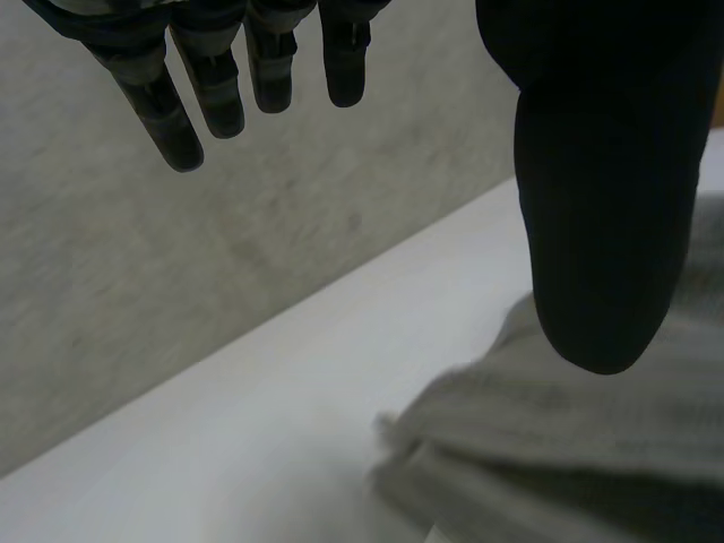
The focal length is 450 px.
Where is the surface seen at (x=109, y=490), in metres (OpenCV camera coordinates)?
(-0.230, 0.195, 0.399)

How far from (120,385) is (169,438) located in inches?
6.42

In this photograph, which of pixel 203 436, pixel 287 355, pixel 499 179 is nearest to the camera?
pixel 203 436

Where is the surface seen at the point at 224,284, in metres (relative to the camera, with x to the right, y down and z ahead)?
(-0.195, 0.013, 0.626)

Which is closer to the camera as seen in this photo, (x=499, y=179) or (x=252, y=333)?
(x=252, y=333)

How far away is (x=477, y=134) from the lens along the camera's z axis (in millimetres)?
867

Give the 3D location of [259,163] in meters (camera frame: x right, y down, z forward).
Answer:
(-0.151, -0.163, 0.646)

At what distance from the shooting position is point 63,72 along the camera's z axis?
1.706 ft

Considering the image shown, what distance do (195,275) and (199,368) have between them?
0.411 ft

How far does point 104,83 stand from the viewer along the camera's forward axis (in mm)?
541

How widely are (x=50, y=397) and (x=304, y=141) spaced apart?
47.8 centimetres

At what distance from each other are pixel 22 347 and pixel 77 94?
0.31m

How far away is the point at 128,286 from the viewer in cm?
56.4

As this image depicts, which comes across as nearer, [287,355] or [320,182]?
[287,355]

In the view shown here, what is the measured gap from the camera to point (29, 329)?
513 mm

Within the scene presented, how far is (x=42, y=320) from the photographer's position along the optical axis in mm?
519

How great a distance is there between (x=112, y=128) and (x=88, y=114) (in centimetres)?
2.8

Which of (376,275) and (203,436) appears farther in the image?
(376,275)

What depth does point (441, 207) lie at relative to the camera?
2.709 feet

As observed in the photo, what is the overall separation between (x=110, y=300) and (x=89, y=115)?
8.94 inches

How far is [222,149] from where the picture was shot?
0.62 m

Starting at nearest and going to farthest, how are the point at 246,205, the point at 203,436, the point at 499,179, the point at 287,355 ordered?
the point at 203,436 → the point at 287,355 → the point at 246,205 → the point at 499,179

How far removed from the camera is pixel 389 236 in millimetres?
767
